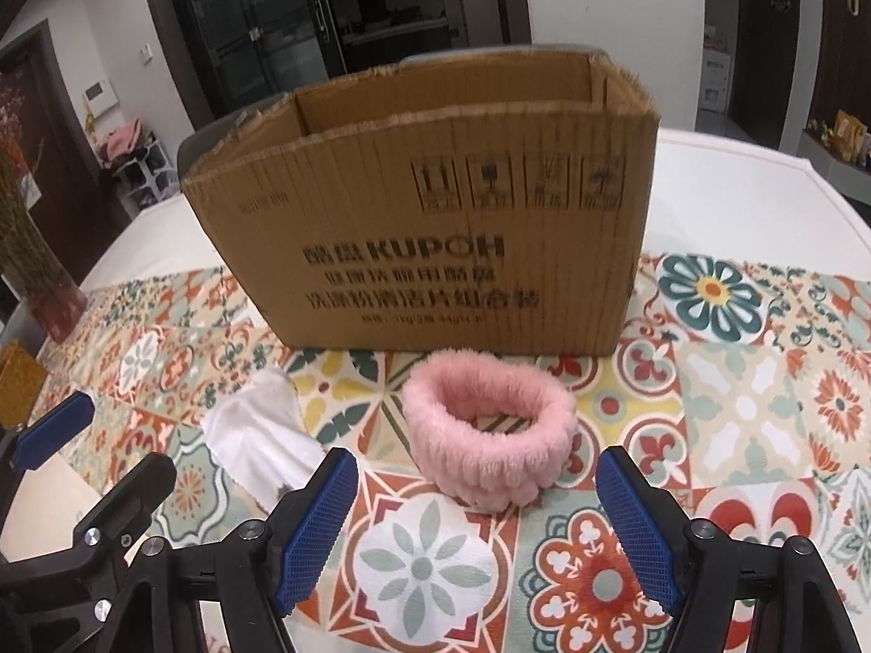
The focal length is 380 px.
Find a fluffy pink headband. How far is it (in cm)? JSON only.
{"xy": [492, 470], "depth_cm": 14.6}
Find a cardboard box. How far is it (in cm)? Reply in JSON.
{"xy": [455, 201], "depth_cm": 14.5}
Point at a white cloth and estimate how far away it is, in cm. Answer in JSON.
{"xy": [253, 431], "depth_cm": 21.5}
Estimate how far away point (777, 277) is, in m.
0.25
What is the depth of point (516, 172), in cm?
13.1
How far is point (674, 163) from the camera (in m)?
0.37
